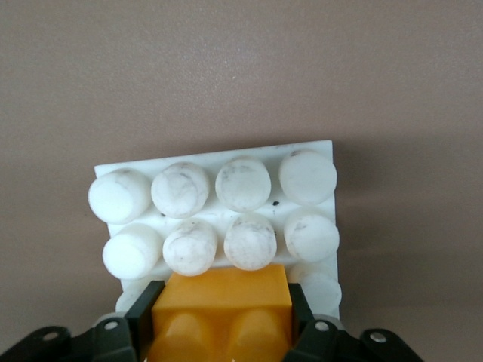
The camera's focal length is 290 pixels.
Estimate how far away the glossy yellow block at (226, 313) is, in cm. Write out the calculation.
Real size: about 5.8 cm
Edges: (152, 313), (292, 313)
Apparent size = 292 - 152 = 140 px
Distance = focal length * real size / apparent size = 290 * 5.8 / 140 = 12.0 cm
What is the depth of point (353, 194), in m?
0.162
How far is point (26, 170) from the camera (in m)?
0.161
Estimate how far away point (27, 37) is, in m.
0.145
